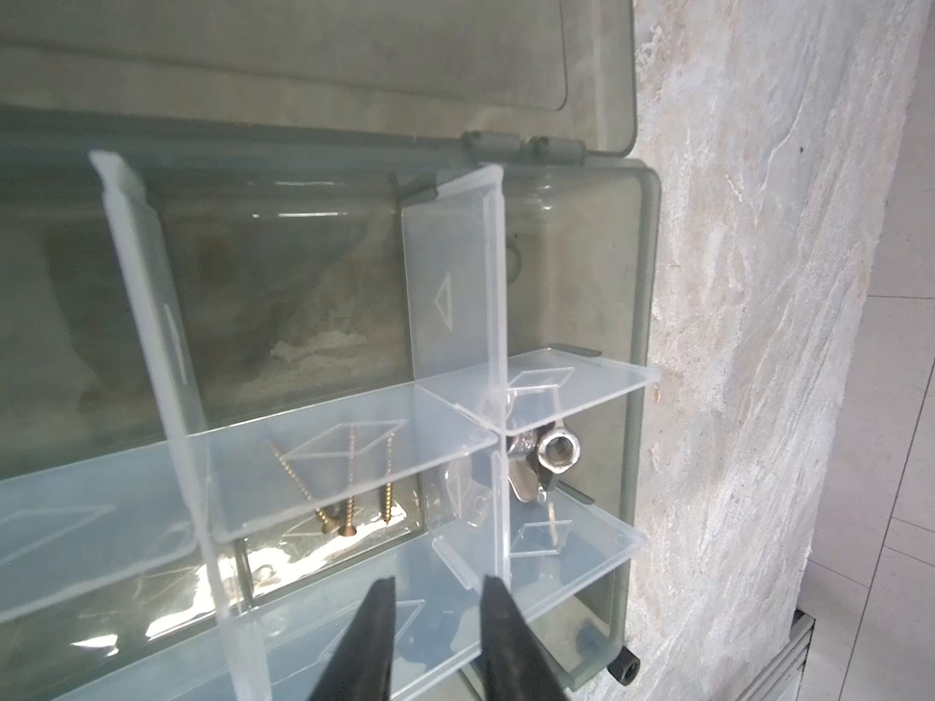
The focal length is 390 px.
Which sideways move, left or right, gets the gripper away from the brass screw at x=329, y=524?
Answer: right
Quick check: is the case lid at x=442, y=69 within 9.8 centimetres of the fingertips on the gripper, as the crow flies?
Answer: no
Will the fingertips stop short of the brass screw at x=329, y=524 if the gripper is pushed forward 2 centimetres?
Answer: yes
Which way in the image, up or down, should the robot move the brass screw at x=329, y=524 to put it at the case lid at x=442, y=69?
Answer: up
